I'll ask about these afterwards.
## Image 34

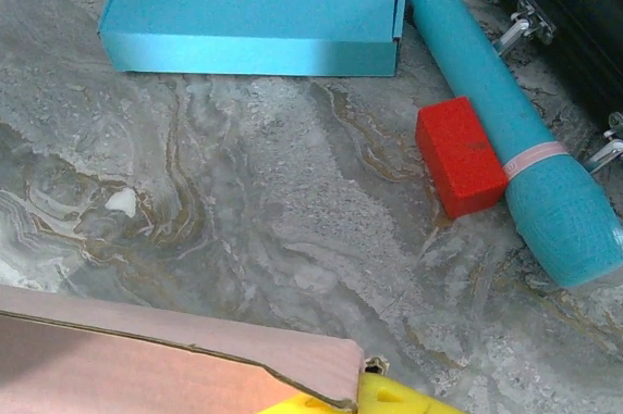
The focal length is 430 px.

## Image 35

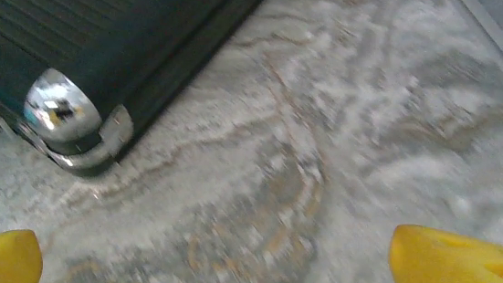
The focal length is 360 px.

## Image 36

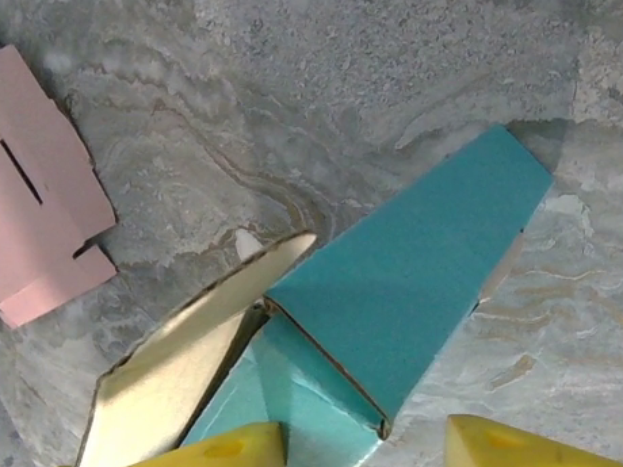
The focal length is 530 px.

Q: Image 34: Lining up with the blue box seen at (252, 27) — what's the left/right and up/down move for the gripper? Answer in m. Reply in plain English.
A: Just 0.063m left and 0.080m up.
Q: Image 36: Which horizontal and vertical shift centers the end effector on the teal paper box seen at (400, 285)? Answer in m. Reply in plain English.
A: Adjust 0.007m right and 0.020m up.
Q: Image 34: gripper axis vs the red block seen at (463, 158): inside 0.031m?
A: no
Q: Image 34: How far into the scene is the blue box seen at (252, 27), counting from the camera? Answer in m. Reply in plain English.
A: Estimated at 0.269m.
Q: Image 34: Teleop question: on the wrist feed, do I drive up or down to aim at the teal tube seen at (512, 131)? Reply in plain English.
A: Up, toward the teal tube seen at (512, 131).
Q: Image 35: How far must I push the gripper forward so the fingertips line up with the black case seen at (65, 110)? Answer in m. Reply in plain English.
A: About 0.025m along the axis.
